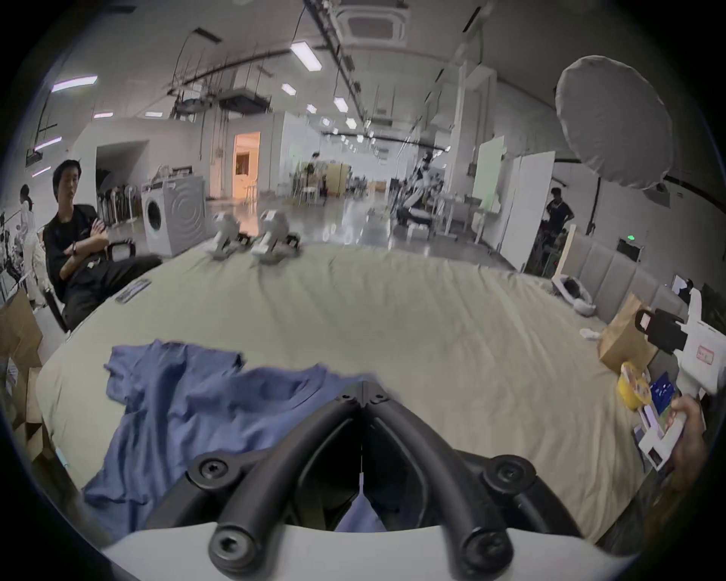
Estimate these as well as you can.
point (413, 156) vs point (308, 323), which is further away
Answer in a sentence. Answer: Of point (413, 156) and point (308, 323), the one sitting further away is point (413, 156).
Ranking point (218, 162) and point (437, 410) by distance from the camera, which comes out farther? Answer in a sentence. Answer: Depth comparison of point (218, 162) and point (437, 410): the farther is point (218, 162).
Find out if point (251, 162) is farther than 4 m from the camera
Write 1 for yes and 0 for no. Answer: 1
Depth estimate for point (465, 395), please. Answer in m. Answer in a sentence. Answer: The camera's distance to point (465, 395) comes out to 0.32 m.
